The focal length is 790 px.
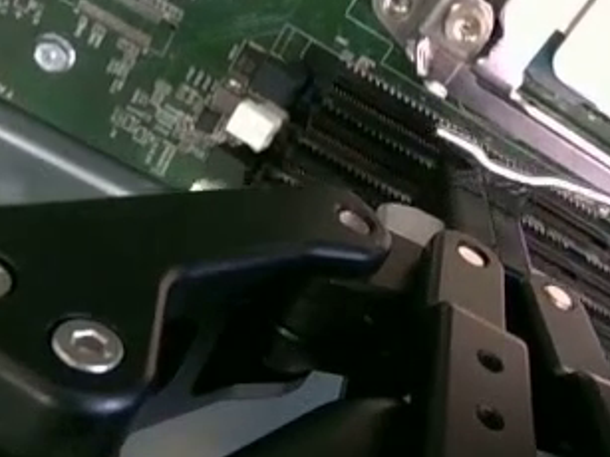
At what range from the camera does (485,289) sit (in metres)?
0.108

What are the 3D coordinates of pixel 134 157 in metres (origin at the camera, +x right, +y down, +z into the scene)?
(-0.036, -0.015, 0.177)

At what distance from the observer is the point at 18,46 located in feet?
0.547

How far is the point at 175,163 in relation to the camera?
0.176 m

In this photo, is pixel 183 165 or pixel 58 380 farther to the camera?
pixel 183 165

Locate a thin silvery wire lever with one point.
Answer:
(569, 183)

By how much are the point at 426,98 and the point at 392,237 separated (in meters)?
0.046

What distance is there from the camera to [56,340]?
0.073 meters

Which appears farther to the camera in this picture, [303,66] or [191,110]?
[191,110]

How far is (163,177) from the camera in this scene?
17.9 centimetres

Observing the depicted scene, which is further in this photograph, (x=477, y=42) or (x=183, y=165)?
(x=183, y=165)

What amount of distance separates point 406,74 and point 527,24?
26mm

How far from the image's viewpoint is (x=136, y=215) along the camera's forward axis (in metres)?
0.095

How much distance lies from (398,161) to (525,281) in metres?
0.053

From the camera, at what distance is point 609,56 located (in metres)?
0.139

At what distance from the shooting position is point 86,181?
17.2 cm

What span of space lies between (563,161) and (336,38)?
5.3 cm

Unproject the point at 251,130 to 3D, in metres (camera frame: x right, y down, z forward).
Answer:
(-0.009, -0.018, 0.148)
